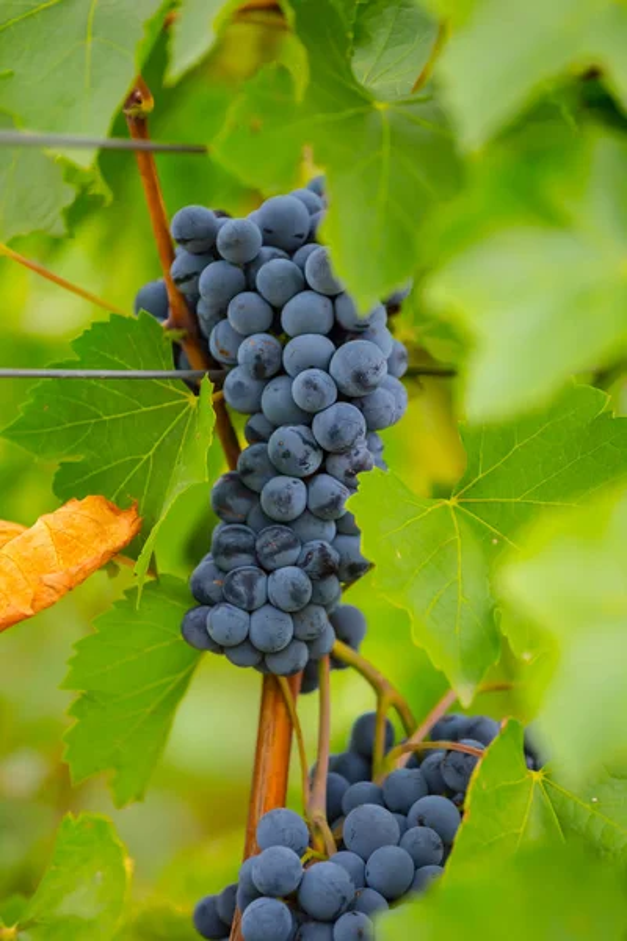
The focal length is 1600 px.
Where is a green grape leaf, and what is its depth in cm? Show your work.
Pixel: (129, 687)
Edge pixels: (116, 805), (162, 577)
Apparent size = sqrt((162 - 116)**2 + (805 - 577)**2) = 233 px
Actual size ~ 7.6 cm
Distance = focal length * actual size / apparent size = 1600 * 7.6 / 233 = 52.2 cm
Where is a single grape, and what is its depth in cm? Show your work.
Pixel: (389, 872)
Edge pixels: (387, 847), (392, 901)
Apparent size = sqrt((392 - 387)**2 + (901 - 847)**2) = 54 px
Actual size ~ 1.5 cm
Distance = focal length * actual size / apparent size = 1600 * 1.5 / 54 = 44.4 cm
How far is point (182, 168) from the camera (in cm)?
63.1
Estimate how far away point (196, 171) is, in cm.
63.1
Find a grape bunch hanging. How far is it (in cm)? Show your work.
Pixel: (287, 432)
Edge pixels: (278, 196), (306, 690)
Apparent size = sqrt((306 - 278)**2 + (690 - 196)**2) = 495 px
Actual size ~ 14.5 cm
Distance = focal length * actual size / apparent size = 1600 * 14.5 / 495 = 46.9 cm
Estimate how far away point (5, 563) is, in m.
0.466
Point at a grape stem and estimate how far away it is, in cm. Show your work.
Pixel: (165, 257)
Edge pixels: (140, 76), (231, 468)
Apparent size = sqrt((231 - 140)**2 + (468 - 76)**2) = 402 px
Actual size ~ 12.3 cm
Distance = focal length * actual size / apparent size = 1600 * 12.3 / 402 = 49.0 cm
